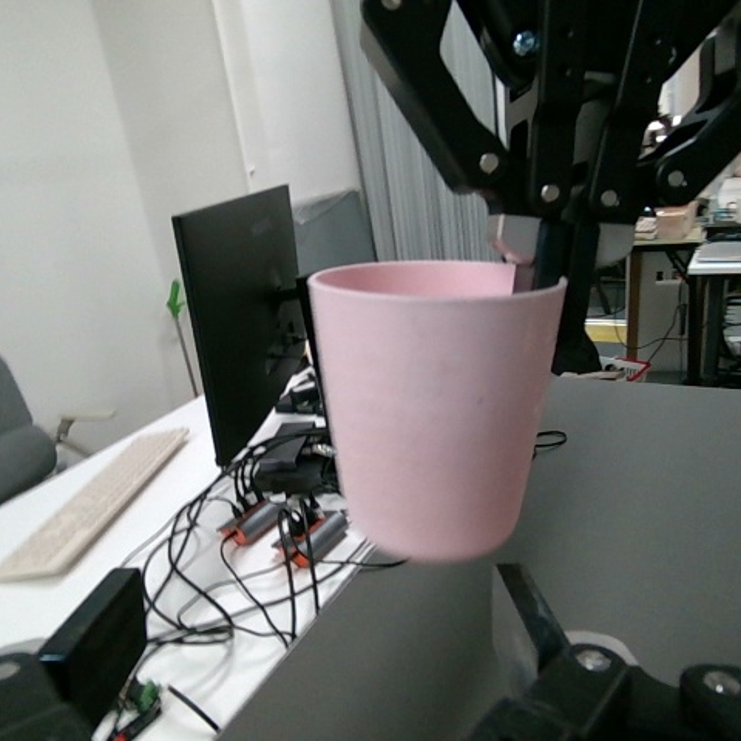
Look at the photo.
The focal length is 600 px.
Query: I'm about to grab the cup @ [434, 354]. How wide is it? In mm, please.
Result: 74
